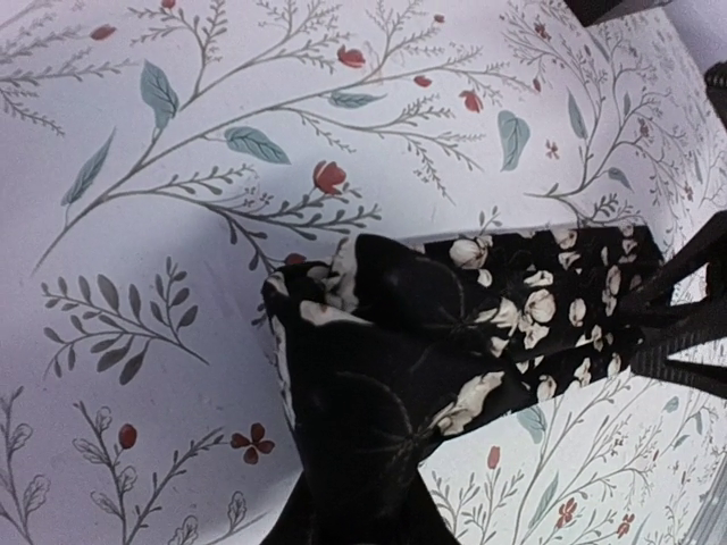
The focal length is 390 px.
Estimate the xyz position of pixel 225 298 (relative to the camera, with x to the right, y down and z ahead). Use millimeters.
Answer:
(-40, 9, 109)

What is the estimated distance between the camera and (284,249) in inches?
4.62

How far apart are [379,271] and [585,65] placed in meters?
0.222

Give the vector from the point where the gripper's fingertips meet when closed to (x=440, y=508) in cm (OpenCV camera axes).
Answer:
(2.9, 3.8, 2.9)

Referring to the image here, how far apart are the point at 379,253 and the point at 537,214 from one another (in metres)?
0.103

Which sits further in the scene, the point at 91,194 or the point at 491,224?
the point at 491,224

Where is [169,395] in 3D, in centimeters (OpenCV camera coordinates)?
(-5.6, 3.8, 10.0)

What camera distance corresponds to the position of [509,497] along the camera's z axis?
13.4 cm

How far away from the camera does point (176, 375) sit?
101mm

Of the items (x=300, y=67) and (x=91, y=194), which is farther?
(x=300, y=67)

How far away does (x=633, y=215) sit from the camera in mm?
188

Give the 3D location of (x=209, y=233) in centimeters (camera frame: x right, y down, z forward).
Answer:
(-4.5, -1.0, 11.0)

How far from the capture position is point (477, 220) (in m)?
0.144

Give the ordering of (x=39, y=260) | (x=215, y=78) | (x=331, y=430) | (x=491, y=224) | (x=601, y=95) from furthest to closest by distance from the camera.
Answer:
(x=601, y=95) → (x=491, y=224) → (x=215, y=78) → (x=39, y=260) → (x=331, y=430)

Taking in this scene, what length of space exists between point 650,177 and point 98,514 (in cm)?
33.0

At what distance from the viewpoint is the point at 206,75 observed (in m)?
0.115

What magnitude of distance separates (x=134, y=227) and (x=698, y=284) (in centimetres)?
34.4

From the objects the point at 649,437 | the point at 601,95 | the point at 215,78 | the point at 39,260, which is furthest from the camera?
the point at 601,95

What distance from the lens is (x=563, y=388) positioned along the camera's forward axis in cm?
14.6

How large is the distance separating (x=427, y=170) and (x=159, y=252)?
0.097 m

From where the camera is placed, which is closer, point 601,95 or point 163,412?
point 163,412

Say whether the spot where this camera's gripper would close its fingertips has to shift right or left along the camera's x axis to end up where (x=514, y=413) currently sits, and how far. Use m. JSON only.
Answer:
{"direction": "right", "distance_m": 0.061}

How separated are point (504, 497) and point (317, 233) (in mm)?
129

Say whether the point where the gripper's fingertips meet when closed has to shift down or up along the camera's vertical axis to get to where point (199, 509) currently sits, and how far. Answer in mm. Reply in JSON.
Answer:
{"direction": "down", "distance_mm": 23}

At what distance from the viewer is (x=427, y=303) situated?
85 millimetres

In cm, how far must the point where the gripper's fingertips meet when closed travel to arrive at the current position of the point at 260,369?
4.0

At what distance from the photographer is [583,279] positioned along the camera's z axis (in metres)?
0.152
